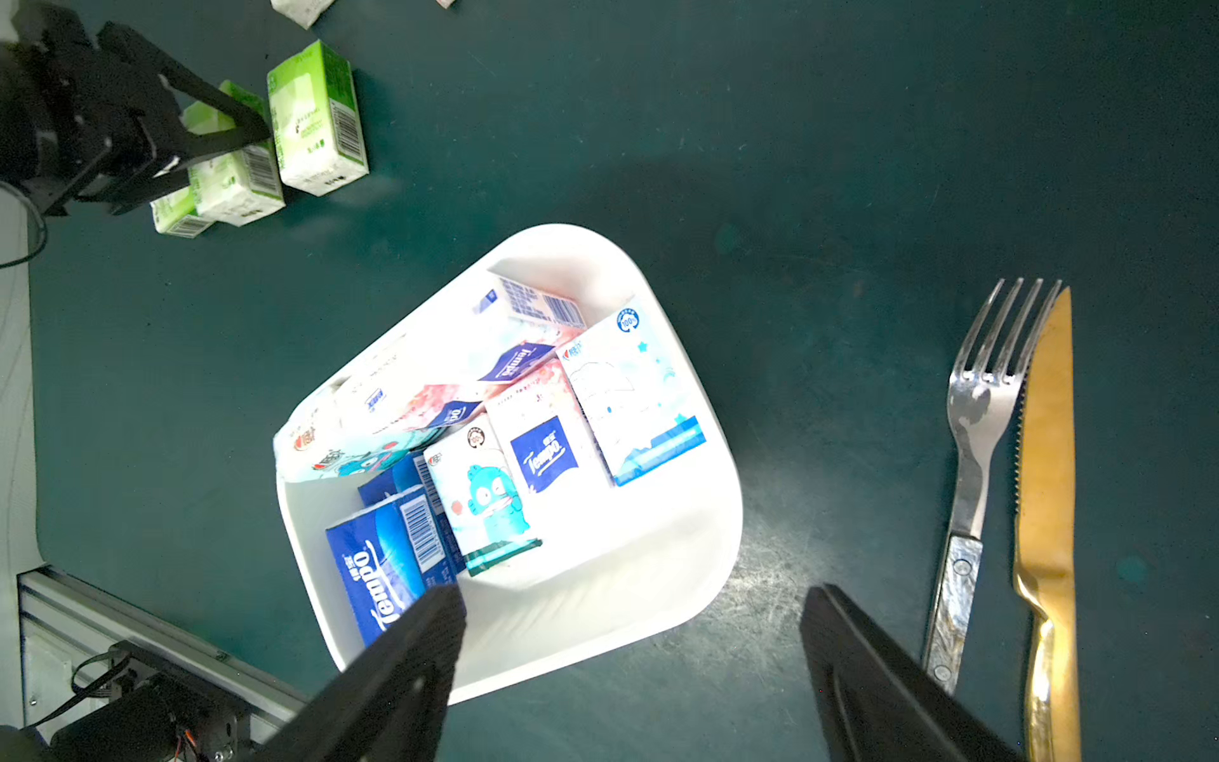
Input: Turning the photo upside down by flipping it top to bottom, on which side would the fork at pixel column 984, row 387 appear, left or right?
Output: right
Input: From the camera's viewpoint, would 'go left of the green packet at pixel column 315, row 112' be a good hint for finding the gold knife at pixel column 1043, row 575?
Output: no
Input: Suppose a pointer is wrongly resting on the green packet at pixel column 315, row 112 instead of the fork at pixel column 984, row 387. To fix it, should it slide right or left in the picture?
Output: right
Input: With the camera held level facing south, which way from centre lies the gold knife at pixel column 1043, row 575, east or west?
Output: west
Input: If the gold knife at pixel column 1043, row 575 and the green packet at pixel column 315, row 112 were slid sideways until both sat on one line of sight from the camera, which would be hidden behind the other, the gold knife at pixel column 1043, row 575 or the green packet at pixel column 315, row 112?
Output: the green packet
